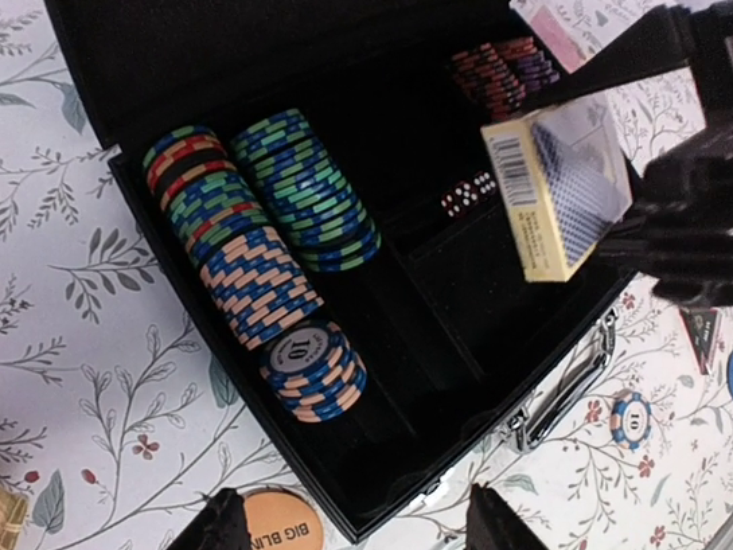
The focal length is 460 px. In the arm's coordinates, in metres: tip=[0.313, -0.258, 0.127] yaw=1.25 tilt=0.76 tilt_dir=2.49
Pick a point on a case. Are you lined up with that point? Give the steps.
Case: at (221, 46)
Going straight down, the gripper lands at: (293, 460)
Error right in the image ≈ -0.046 m
Error up in the image ≈ 0.180 m
Image right, in the arm's axes = (cos(yaw), sin(yaw)) = (cos(1.25), sin(1.25)) = (0.315, 0.949)
Image up, in the arm's axes = (-sin(yaw), cos(yaw)) = (-0.949, 0.315)
Move = error right × image right + error up × image up = -0.046 × (0.315, 0.949) + 0.180 × (-0.949, 0.315) = (-0.185, 0.013) m
New position = tip + move = (0.313, -0.258) + (-0.185, 0.013) = (0.128, -0.245) m
Length of the move = √((-0.185)² + 0.013²) = 0.185 m
Lined up (within 0.02 m)? 0.185 ≥ 0.02, so no
